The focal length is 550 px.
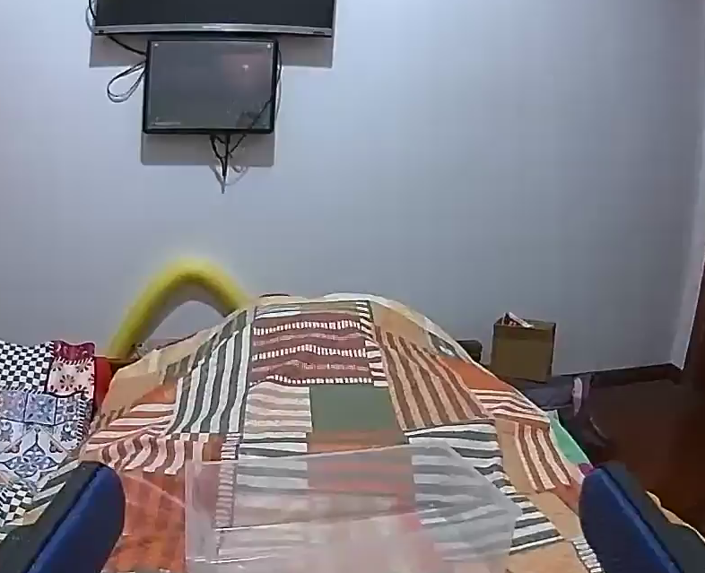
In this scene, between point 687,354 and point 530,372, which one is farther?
point 687,354

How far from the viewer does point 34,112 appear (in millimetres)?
1470

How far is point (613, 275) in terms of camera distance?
212.6 cm

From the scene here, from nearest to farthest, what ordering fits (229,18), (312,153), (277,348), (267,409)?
(267,409)
(277,348)
(229,18)
(312,153)

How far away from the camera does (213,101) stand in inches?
60.41

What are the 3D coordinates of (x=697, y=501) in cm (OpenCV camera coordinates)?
(111.8, 68.3, 143.0)

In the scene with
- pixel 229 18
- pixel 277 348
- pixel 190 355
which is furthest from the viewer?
pixel 229 18

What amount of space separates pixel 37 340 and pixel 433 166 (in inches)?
57.85

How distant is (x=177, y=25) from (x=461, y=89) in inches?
37.49

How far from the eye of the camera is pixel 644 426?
193.5cm

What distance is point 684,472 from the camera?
1.611 metres

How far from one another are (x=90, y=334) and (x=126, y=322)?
14.3cm

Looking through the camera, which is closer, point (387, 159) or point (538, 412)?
point (538, 412)

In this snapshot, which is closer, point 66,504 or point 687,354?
point 66,504

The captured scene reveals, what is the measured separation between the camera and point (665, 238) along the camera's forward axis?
215.2 cm

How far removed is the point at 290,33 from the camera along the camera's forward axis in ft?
5.112

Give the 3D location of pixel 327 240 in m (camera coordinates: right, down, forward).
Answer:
(-0.081, -0.150, 1.806)

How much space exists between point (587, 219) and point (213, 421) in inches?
71.06

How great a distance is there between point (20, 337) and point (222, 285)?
0.739 metres

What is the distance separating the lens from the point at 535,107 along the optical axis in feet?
6.094

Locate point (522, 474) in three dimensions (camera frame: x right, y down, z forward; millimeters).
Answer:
(211, 232, 632)

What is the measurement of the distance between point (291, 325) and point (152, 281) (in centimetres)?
97.8

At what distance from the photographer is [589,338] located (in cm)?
217.8
